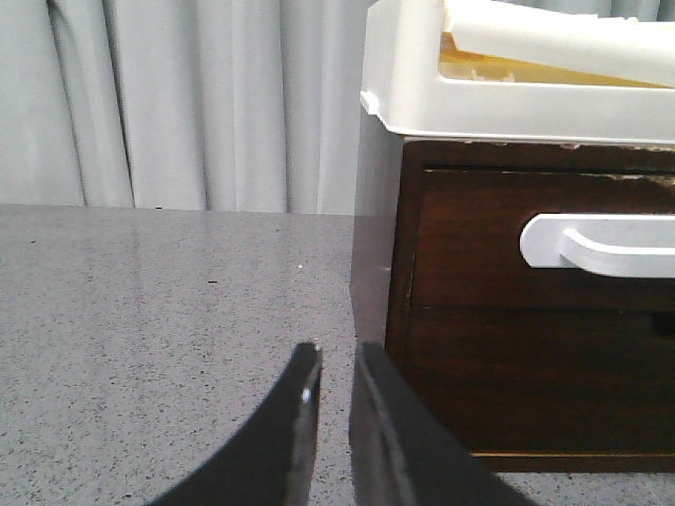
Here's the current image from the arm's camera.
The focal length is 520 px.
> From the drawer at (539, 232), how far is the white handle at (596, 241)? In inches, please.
About 1.1 inches
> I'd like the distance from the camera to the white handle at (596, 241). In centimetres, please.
About 27.1 centimetres
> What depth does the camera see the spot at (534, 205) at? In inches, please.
About 10.7 inches
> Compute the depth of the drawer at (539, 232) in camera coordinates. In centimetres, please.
About 27.3 centimetres
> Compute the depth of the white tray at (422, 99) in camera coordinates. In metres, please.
About 0.259 metres
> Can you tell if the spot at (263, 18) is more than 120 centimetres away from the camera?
No
